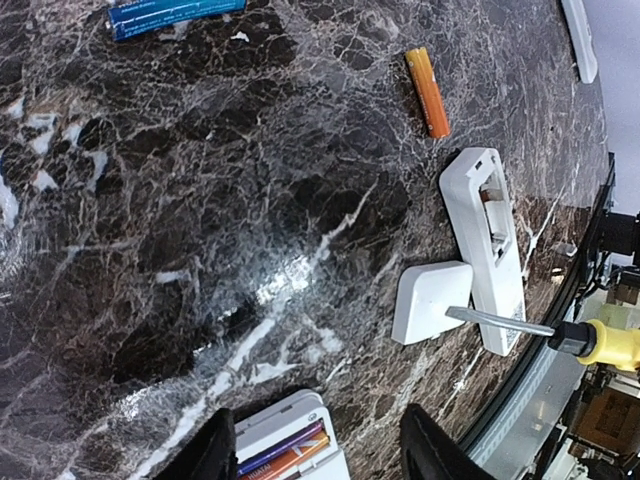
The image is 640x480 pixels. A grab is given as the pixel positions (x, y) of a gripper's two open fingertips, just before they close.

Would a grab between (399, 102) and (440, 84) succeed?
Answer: Yes

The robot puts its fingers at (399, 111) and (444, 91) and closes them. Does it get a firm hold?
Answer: Yes

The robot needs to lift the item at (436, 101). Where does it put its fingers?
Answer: [[402, 102], [439, 87]]

